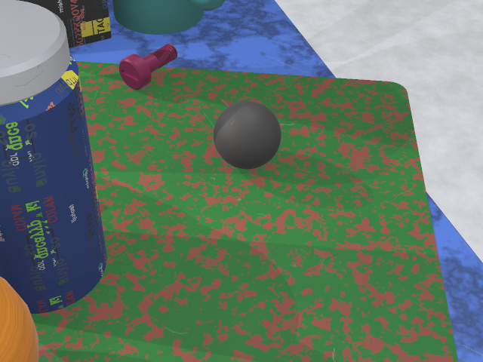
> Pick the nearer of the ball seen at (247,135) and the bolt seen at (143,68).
the ball
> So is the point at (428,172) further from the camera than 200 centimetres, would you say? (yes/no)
no
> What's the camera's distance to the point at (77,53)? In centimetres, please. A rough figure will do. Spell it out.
fifty centimetres
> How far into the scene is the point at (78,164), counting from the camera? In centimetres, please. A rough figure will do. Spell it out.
twenty-nine centimetres
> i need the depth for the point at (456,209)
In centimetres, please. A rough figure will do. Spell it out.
one hundred twenty-seven centimetres
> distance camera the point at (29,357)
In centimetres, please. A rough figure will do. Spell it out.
twenty-six centimetres
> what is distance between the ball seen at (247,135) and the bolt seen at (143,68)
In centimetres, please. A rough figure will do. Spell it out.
eleven centimetres
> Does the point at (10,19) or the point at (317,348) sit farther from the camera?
the point at (317,348)
